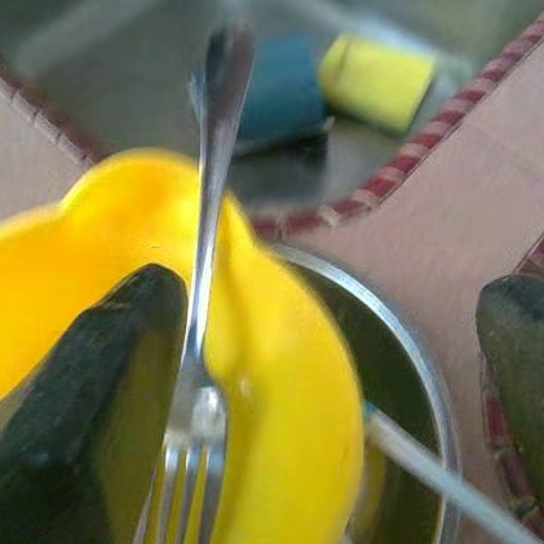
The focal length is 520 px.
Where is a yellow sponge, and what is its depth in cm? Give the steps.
Position in the image: (377, 82)
Edges: (324, 58), (422, 98)
Apparent size = sqrt((422 - 324)^2 + (98 - 58)^2) = 106 px
Real size ≈ 9.8 cm
Depth = focal length * real size / apparent size = 520 * 9.8 / 106 = 48.1 cm
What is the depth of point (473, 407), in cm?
18.9
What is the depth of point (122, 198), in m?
0.16
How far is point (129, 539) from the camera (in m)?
0.07
